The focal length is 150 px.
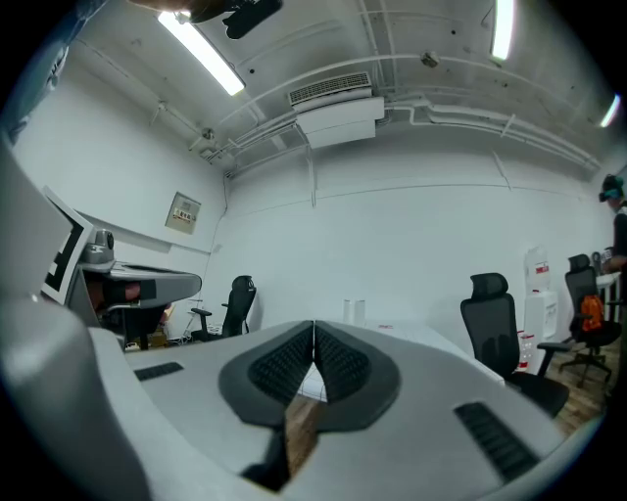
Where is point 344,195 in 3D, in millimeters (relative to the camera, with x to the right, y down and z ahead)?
(350, -622, 1638)

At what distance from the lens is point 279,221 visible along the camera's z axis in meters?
1.874

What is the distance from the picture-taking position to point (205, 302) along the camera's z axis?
208.4 centimetres

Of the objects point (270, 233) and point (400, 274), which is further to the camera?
point (270, 233)

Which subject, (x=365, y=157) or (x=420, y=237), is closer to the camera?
(x=420, y=237)

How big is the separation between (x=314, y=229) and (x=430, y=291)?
132.7cm

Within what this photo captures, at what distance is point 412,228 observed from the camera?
4.249 feet

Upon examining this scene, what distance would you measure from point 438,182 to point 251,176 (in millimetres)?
2762

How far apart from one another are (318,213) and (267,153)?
153.5cm

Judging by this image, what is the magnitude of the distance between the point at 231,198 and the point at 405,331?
303.9 centimetres

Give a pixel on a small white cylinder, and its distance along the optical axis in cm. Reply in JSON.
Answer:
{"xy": [360, 312], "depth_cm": 81.6}

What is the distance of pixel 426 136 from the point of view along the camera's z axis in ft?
4.669

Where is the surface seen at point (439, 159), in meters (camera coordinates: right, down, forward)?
(1.521, -1.094, 1.314)

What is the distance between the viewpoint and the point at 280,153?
2011mm

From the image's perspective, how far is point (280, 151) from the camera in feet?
6.742

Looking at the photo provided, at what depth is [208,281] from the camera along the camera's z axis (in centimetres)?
214.6

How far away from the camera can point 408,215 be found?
4.387ft

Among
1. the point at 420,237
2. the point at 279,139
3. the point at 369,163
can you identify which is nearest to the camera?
the point at 420,237
